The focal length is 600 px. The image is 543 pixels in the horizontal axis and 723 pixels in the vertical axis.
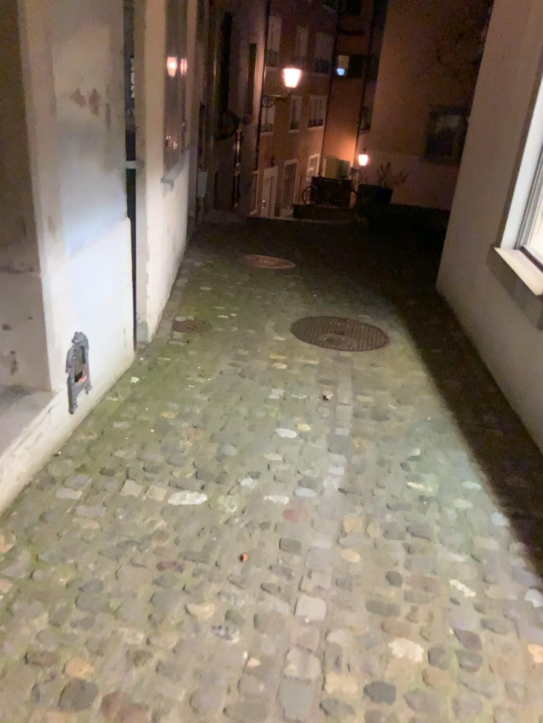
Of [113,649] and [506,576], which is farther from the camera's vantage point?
[506,576]

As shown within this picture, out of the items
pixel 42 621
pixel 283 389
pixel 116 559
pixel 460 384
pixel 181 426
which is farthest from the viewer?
pixel 460 384

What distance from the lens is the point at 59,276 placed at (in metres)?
2.23

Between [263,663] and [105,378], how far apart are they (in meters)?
1.72

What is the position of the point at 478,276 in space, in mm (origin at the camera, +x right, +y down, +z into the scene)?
(1411, -523, 4051)

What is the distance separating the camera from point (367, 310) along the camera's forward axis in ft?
15.6

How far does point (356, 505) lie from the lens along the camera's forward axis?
2.24 metres

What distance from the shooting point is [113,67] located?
256 cm

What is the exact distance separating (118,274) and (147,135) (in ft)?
2.64

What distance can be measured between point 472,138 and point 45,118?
132 inches

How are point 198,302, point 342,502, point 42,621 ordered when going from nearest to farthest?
1. point 42,621
2. point 342,502
3. point 198,302

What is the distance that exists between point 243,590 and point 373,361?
7.23 feet

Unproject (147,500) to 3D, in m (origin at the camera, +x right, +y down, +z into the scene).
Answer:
(-0.44, 0.52, 2.13)

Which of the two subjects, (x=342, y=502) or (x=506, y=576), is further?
(x=342, y=502)

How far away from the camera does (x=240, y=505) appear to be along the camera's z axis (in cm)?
217

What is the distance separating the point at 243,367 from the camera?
343 centimetres

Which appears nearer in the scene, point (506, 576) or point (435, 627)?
point (435, 627)

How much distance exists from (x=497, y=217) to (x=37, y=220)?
300 centimetres

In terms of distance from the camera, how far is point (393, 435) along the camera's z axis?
2.82 m

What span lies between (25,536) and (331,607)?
0.97 metres

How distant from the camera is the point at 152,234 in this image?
347 cm

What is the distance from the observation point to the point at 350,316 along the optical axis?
15.0 feet

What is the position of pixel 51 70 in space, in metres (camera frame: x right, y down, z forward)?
(-0.73, -0.94, 1.98)
